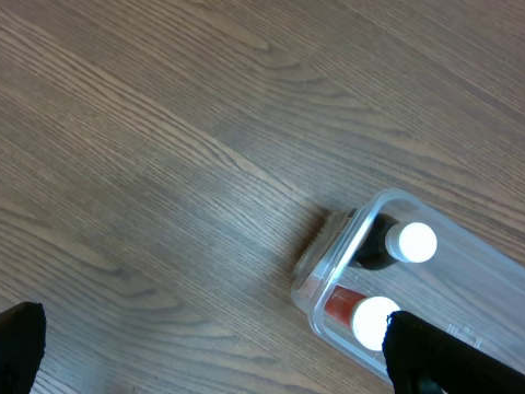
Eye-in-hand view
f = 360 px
<question>Left or right: where is the container at x=468, y=290 relative to the jaws? Use a full sentence.</question>
<answer>With the gripper as reference, the container at x=468, y=290 sits to the right.</answer>
<question>how much further does the gripper need to advance to be level with the container at x=468, y=290
Use a full sentence.</question>
<answer>The axial distance from the jaws to the container at x=468, y=290 is 9.0 in.</answer>
